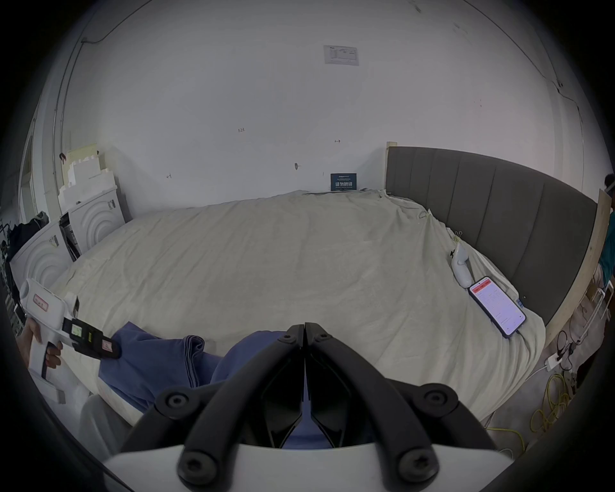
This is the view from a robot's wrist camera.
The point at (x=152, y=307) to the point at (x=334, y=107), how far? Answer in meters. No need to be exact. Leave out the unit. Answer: 1.30
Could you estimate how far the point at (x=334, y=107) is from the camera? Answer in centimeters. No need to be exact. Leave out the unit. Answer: 92
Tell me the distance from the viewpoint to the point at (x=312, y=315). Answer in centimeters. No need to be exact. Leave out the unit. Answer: 32
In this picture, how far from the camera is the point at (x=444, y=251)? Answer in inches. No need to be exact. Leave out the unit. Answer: 17
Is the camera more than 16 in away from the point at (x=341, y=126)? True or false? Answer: true
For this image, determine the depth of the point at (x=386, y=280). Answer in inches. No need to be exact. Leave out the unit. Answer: 15
